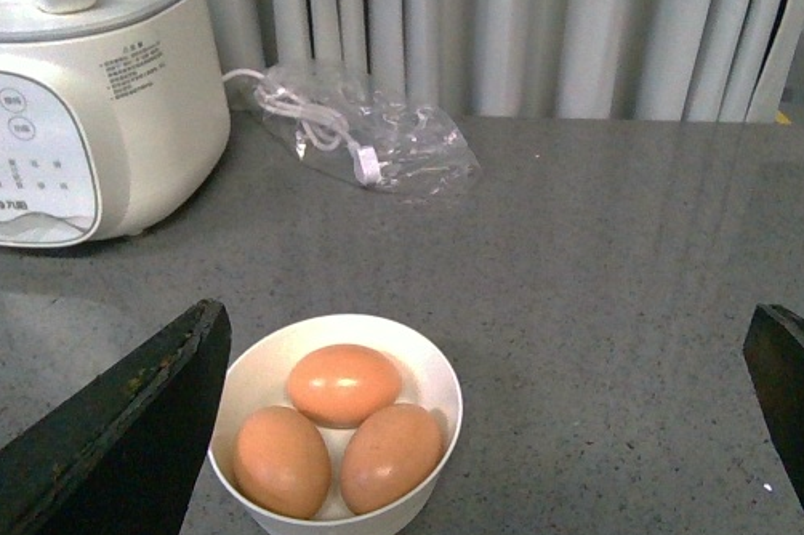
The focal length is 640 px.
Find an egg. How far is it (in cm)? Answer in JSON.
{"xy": [281, 462], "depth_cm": 27.6}
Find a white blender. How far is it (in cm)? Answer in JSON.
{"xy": [69, 112], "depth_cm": 38.9}
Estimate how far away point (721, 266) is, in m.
0.461
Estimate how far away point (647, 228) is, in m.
0.503
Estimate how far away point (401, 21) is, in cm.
63.4
